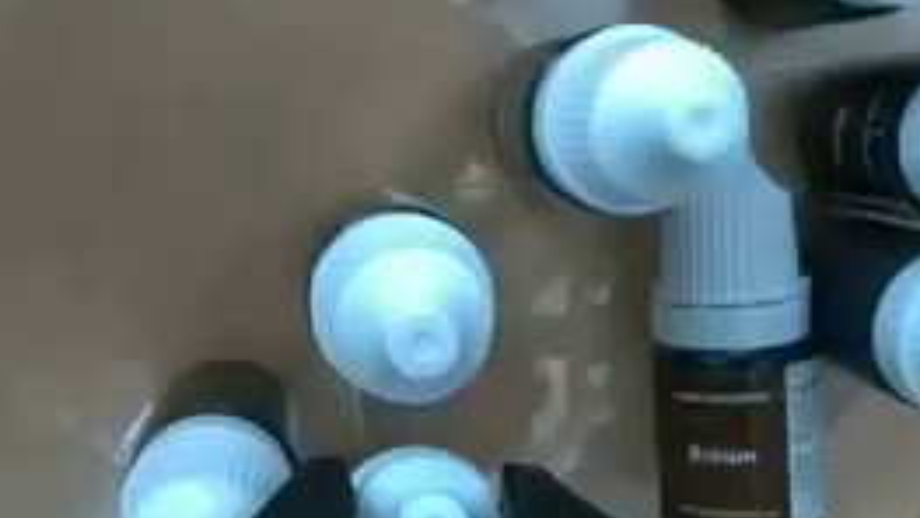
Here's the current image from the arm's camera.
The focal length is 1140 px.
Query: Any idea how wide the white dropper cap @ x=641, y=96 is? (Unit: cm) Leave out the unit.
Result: 2.1
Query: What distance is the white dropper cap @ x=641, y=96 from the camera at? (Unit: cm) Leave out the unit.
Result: 10.8
